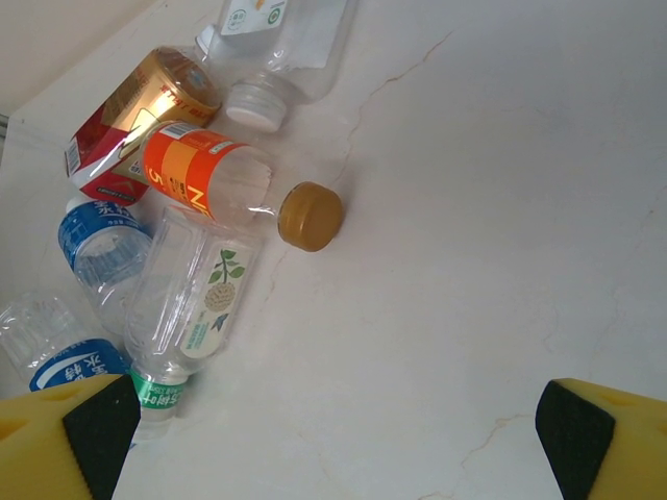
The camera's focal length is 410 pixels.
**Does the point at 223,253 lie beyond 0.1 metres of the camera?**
yes

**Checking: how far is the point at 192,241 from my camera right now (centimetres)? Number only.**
26.2

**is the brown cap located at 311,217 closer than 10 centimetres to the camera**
no

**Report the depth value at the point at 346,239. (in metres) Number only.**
0.261

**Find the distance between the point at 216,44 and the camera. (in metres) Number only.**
0.296

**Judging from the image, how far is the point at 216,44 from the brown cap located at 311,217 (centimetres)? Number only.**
16.2

